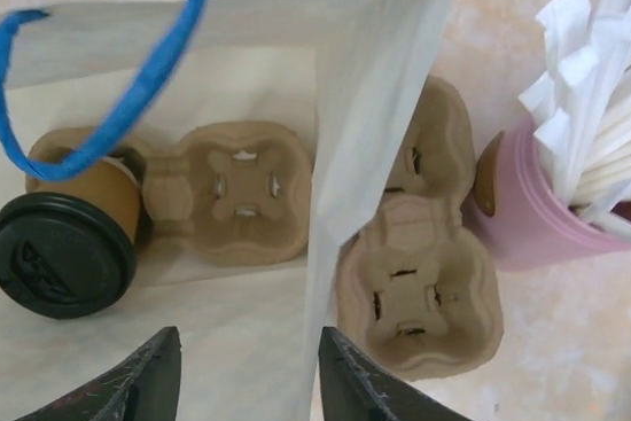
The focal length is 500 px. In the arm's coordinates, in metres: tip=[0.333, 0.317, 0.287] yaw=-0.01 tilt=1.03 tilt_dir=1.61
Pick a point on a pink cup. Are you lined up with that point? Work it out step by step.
Pink cup: pixel (535, 234)
Where the gripper would land if lowered vertically: (280, 341)
Error right in the picture ≈ 0.158 m
Error up in the picture ≈ 0.064 m
Picture right, in the arm's axes = (cos(yaw), sin(yaw)) = (cos(-0.01), sin(-0.01)) = (1.000, -0.010)
Picture up, in the arm's axes = (-sin(yaw), cos(yaw)) = (0.010, 1.000)
Move = error right × picture right + error up × picture up = 0.158 × (1.000, -0.010) + 0.064 × (0.010, 1.000) = (0.159, 0.062) m
Goal = tip + move = (0.333, 0.317) + (0.159, 0.062) = (0.492, 0.379) m
Length of the move = √(0.159² + 0.062²) = 0.171 m
Lined up (within 0.02 m)? 0.171 ≥ 0.02, so no
